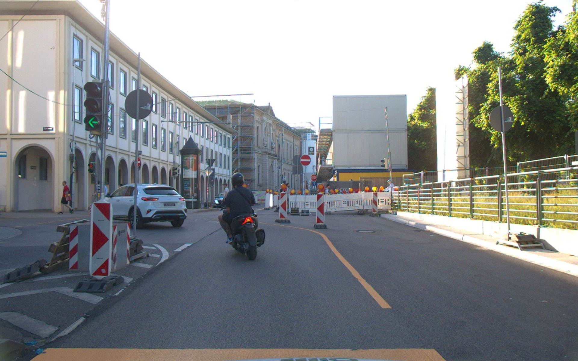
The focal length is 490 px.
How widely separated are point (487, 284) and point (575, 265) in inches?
92.4

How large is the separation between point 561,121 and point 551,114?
2059 millimetres

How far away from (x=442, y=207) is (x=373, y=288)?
13.7 meters

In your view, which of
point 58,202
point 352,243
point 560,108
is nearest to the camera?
point 352,243

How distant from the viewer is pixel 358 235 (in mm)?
14696

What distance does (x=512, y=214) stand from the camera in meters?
12.6

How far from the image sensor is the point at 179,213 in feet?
54.7

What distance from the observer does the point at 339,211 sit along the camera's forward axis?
28.4m

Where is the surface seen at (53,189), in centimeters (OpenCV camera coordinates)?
(-1665, 81, 3364)

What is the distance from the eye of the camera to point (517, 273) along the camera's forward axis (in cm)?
846

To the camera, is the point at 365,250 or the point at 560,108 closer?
the point at 365,250

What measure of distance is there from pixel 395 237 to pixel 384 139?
2656 cm

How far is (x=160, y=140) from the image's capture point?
46865 mm

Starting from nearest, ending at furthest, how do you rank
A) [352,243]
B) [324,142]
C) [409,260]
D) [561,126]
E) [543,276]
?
[543,276] → [409,260] → [352,243] → [561,126] → [324,142]

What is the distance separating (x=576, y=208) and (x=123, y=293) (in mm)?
9880

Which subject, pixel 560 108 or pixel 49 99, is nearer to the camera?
pixel 560 108

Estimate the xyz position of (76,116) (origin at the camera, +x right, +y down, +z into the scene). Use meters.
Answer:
(-13.67, -3.65, 30.63)

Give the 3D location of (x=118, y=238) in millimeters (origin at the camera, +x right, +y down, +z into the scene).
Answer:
(-2711, 902, 7507)

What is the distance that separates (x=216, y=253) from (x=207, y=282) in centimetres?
305

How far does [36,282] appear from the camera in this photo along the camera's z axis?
24.7ft

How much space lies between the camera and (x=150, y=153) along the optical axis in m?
44.1

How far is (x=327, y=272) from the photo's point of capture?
8.41 m
